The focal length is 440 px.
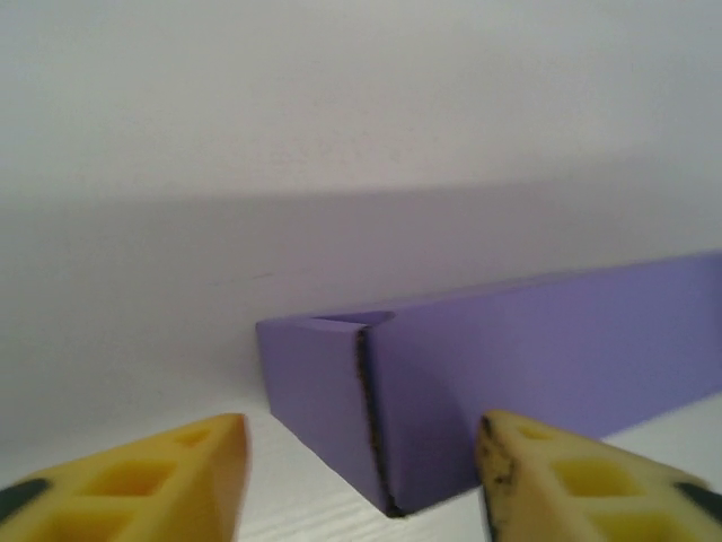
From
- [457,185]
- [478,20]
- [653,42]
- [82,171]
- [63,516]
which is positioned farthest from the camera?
[653,42]

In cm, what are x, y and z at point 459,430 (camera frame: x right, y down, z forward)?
(2.3, 3.6, 9.9)

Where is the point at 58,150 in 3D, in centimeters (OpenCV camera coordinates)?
(-11.5, -4.6, 16.9)

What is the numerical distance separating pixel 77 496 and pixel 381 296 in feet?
0.521

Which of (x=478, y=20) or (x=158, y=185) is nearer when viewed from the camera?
(x=158, y=185)

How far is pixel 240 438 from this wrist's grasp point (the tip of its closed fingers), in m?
0.026

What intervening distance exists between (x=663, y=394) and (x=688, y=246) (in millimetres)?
226

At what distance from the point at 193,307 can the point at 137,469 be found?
111 mm

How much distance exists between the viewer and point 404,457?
0.304 ft

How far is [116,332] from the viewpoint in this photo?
0.542ft

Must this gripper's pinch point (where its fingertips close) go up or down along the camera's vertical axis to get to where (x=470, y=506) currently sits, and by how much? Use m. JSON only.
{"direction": "down", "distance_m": 0.076}

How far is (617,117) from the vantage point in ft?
1.009

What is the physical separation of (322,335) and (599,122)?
0.924ft

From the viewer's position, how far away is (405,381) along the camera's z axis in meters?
0.095

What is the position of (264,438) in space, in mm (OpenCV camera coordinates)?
(-37, 68, 178)

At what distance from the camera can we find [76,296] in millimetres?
162

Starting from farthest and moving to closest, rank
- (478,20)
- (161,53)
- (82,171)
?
(478,20) → (161,53) → (82,171)

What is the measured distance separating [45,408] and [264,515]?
8.9 centimetres

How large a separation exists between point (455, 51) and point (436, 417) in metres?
0.232

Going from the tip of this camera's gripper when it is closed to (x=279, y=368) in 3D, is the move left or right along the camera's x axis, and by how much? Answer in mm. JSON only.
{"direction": "left", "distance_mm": 30}

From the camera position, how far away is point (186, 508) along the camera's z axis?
64mm

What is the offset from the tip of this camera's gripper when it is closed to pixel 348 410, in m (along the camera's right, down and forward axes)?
(-0.004, -0.003, 0.009)

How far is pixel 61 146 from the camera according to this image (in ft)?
0.556

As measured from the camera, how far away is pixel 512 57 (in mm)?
277

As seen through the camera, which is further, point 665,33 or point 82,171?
point 665,33

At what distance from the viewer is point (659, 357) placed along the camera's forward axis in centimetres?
14.3

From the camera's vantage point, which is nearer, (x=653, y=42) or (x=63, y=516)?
(x=63, y=516)
